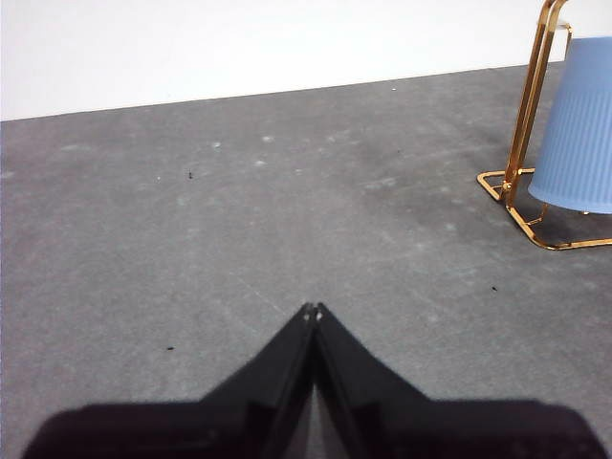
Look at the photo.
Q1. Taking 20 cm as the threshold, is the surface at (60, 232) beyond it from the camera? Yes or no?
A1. Yes.

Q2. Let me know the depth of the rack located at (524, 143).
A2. Around 36 cm.

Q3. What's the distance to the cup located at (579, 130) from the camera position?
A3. Around 28 cm.

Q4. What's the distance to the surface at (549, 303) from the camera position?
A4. Around 29 cm.

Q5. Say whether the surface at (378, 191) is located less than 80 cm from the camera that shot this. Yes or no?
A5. Yes.

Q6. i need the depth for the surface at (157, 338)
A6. Around 28 cm.

